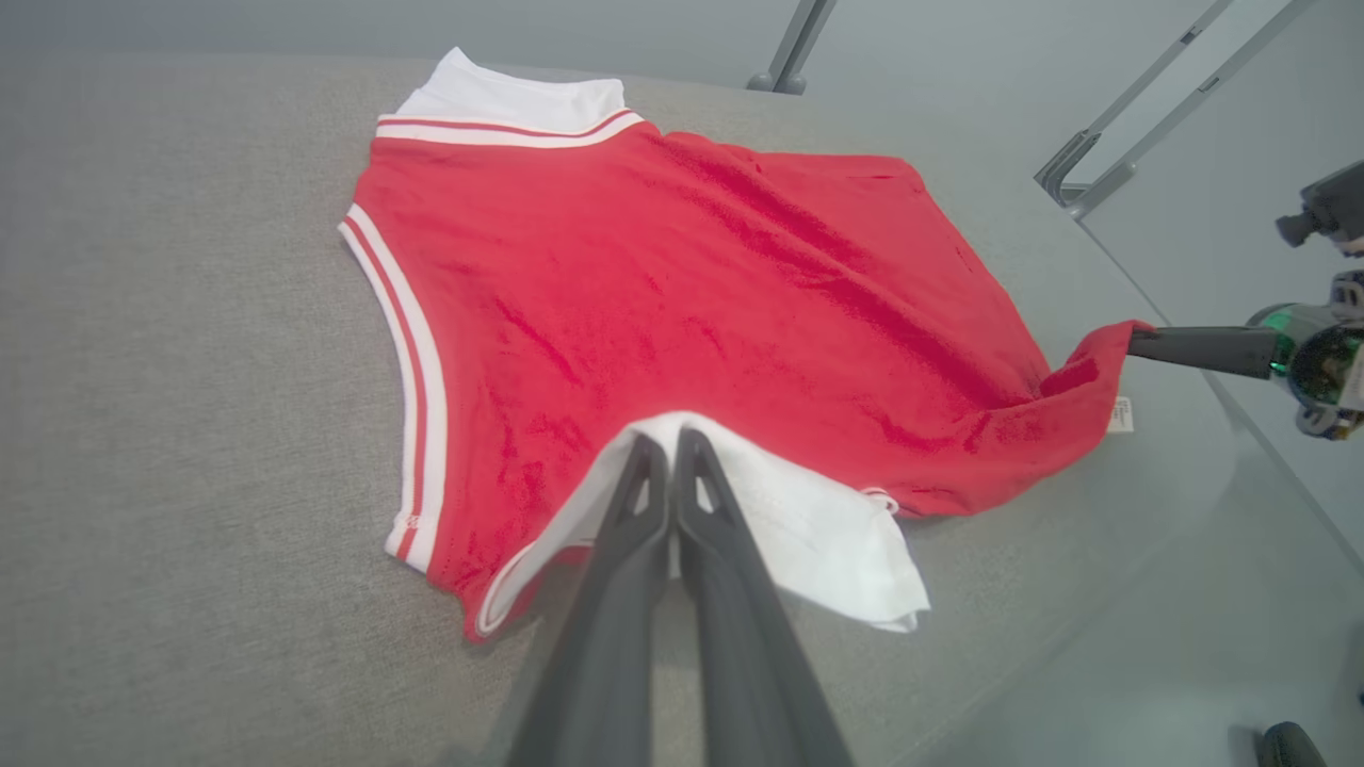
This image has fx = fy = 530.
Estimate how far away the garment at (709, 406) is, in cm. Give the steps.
Real span ≈ 31.9 cm
Opposite edges: (386, 316), (1018, 492)
Span in the image = sqrt((1018 - 386)^2 + (492 - 316)^2) = 656 px
Depth = focal length * real span / span in the image = 530 * 31.9 / 656 = 25.8 cm
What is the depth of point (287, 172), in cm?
25.2
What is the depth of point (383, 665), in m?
0.171
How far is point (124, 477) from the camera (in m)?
0.167
